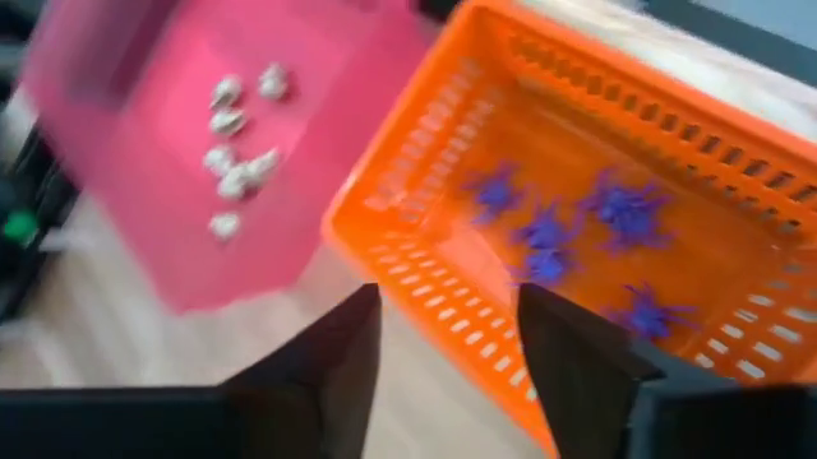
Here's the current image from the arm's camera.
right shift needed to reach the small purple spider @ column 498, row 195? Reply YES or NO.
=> YES
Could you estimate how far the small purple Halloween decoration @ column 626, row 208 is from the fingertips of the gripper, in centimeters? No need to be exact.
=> 10 cm
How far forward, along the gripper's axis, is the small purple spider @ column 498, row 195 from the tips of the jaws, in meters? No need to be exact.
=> 0.09 m
